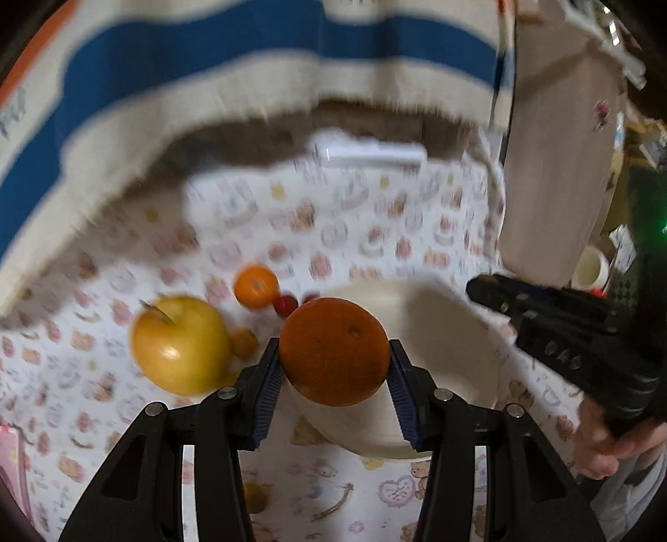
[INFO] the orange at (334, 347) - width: 1.8 in.
